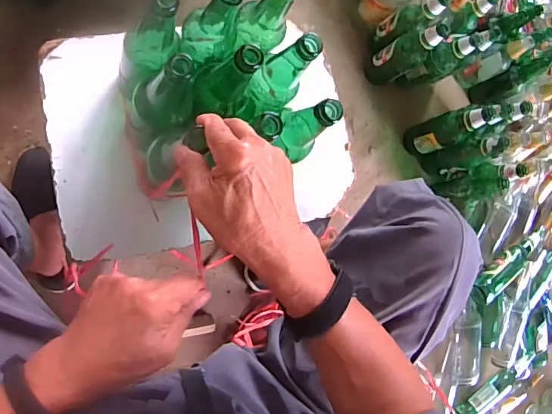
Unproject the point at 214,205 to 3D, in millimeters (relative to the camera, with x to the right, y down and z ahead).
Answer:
(-47, -1, 354)

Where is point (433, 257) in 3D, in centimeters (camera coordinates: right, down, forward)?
(16.0, 5.3, 44.8)

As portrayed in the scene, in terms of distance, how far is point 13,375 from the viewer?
306mm

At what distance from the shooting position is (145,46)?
483 millimetres

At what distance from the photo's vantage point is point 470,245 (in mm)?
467

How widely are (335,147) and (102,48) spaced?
0.394 m

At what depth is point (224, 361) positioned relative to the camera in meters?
0.506

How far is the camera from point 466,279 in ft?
1.520

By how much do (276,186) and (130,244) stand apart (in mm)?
335

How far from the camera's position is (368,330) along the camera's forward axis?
371 millimetres

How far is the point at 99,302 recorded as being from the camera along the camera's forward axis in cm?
32.7

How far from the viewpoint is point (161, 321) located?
32.3 centimetres

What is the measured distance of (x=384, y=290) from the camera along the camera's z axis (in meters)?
0.470

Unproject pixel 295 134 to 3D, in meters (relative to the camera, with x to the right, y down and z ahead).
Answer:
(0.022, -0.080, 0.520)
